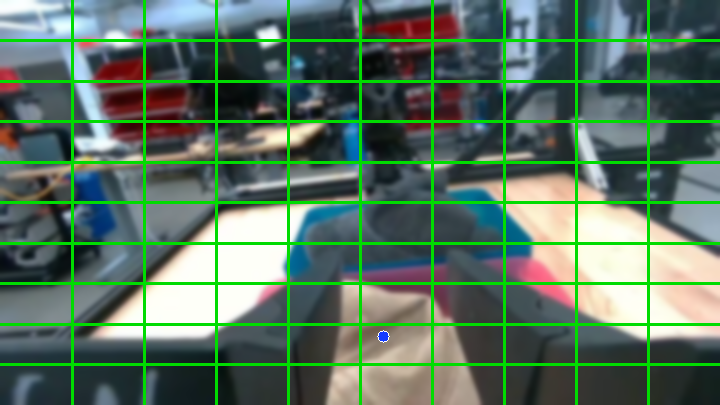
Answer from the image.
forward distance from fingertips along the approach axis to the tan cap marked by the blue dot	143 mm
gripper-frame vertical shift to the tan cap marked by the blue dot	143 mm down
